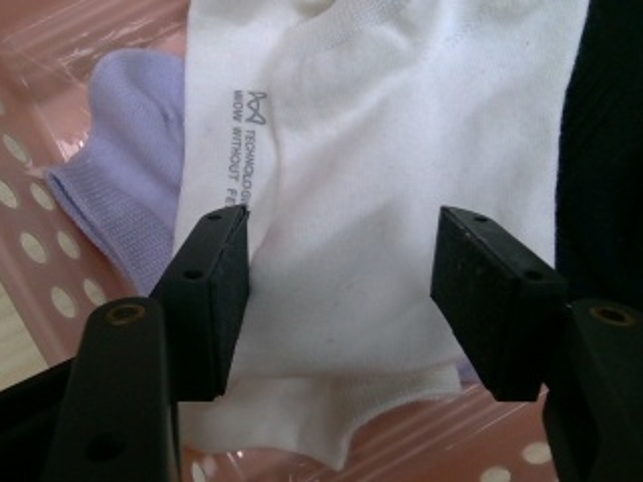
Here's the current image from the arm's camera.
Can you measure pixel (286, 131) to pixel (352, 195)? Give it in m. 0.032
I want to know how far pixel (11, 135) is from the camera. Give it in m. 0.118
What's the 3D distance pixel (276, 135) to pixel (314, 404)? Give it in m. 0.083
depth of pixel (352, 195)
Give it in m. 0.116
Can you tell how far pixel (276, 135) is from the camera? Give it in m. 0.133
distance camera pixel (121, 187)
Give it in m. 0.134
